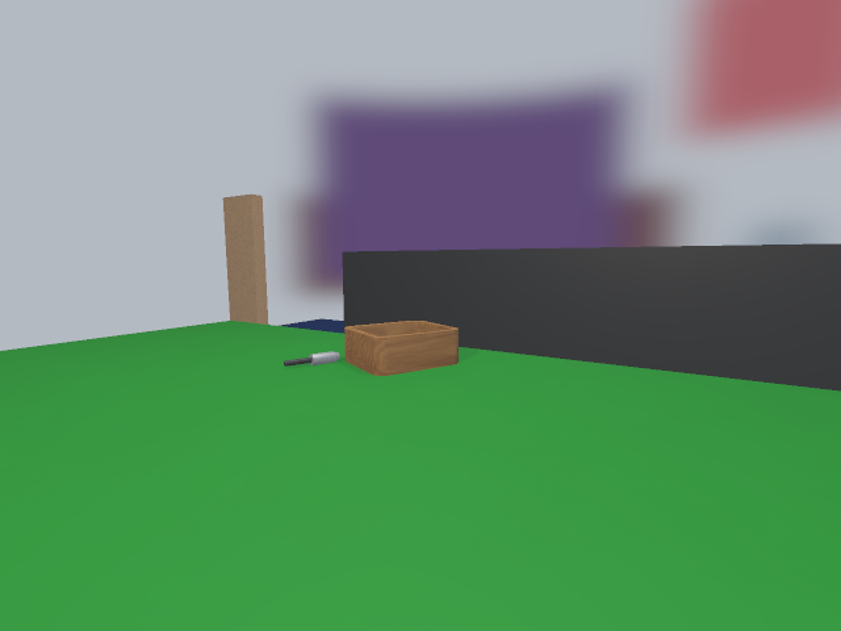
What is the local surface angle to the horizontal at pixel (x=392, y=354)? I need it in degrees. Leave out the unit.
90
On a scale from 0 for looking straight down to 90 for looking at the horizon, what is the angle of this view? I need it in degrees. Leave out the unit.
83
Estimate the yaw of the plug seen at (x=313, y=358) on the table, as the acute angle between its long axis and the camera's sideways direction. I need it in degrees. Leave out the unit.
36
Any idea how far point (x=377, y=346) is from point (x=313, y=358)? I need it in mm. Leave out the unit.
87
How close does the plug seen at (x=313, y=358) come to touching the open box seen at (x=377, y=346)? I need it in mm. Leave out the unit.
7
